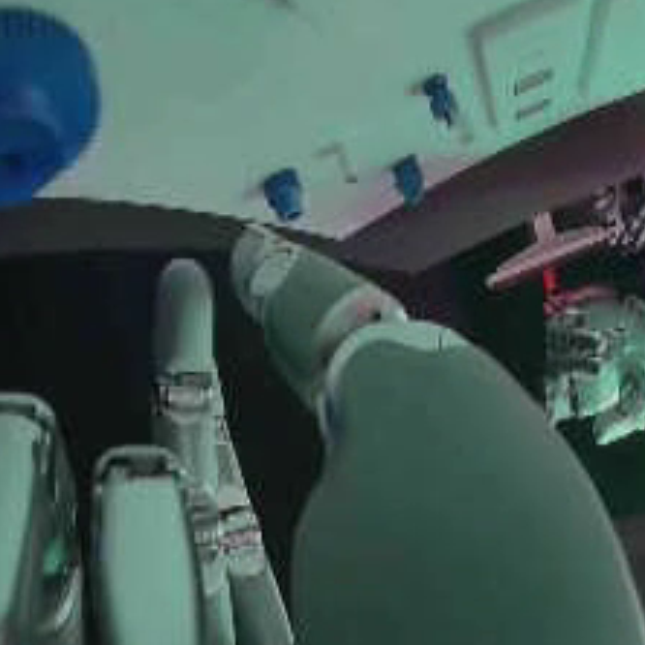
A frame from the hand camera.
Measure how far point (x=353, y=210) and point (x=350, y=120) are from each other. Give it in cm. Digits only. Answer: 12.9
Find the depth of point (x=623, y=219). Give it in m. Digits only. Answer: 1.307
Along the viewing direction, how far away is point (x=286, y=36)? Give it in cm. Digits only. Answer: 13.2
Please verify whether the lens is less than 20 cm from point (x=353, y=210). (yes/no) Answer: No
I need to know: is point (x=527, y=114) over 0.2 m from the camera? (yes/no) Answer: Yes
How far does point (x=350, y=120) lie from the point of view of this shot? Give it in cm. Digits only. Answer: 20.3
